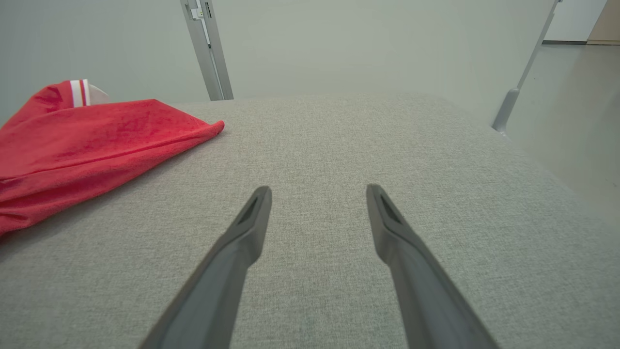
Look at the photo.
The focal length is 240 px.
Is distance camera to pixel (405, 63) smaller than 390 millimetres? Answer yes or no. no
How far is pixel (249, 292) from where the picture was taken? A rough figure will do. 168 millimetres
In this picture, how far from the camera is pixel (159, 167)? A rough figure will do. 264 millimetres
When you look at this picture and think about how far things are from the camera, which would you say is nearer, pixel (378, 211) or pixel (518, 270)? pixel (378, 211)
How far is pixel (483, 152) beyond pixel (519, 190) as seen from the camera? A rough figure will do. 52 millimetres
